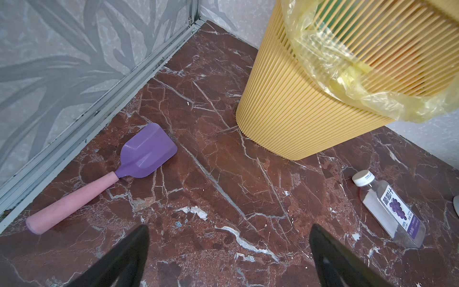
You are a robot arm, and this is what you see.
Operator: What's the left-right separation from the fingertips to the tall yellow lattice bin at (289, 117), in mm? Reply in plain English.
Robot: For the tall yellow lattice bin: 96 mm to the right.
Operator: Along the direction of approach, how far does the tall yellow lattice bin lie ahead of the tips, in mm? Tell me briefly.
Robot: The tall yellow lattice bin: 174 mm.
